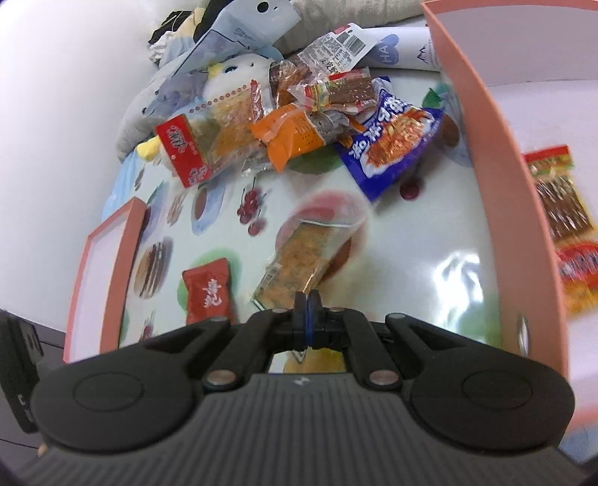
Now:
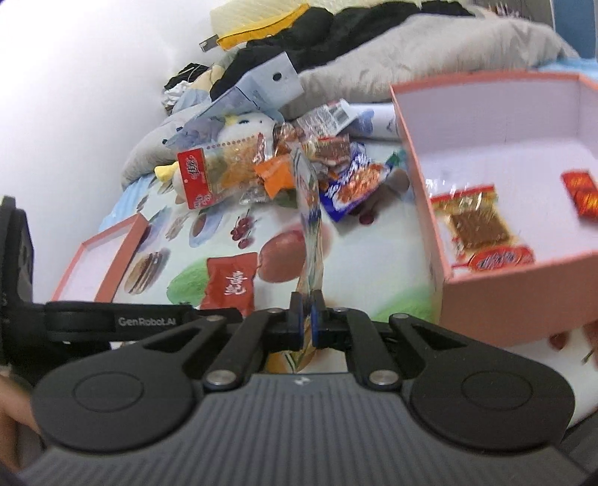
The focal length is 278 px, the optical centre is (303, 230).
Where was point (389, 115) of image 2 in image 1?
[419, 39]
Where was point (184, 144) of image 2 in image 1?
[166, 109]
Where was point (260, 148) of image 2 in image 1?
[255, 100]
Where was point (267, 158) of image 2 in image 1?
[267, 112]
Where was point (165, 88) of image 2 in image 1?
[150, 43]
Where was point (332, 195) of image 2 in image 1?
[359, 155]
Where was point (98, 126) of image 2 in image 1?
[85, 103]
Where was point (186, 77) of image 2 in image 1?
[169, 27]
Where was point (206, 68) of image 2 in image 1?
[188, 13]
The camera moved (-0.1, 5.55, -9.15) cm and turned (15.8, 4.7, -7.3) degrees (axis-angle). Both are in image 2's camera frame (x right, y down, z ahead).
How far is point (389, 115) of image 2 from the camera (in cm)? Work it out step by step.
In image 1: (419, 39)
Lens distortion: too large to triangulate
Estimated depth ~ 39.7 cm
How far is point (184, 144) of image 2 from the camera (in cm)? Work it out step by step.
In image 1: (166, 109)
Lens distortion: too large to triangulate
Estimated depth ~ 50.6 cm
